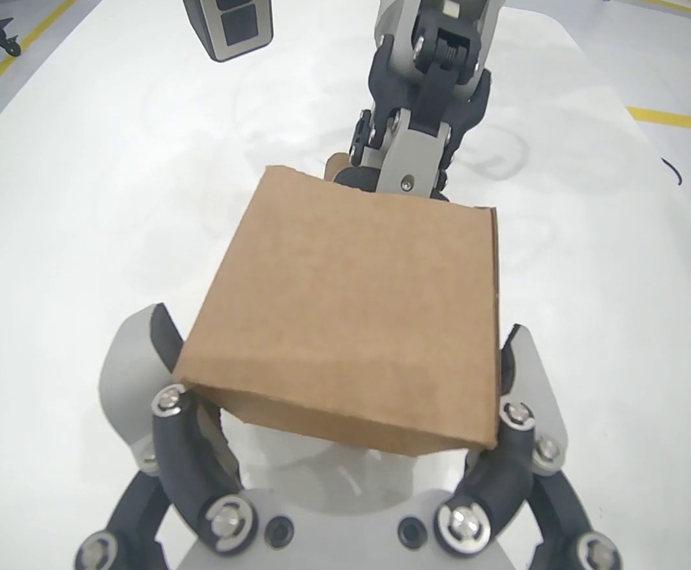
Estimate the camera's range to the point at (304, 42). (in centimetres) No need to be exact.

about 33 centimetres

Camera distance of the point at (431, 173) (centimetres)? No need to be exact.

about 12 centimetres

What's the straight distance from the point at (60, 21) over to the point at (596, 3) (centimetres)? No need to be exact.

about 335 centimetres

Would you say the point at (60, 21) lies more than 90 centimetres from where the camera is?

yes

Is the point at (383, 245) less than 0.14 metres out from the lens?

yes

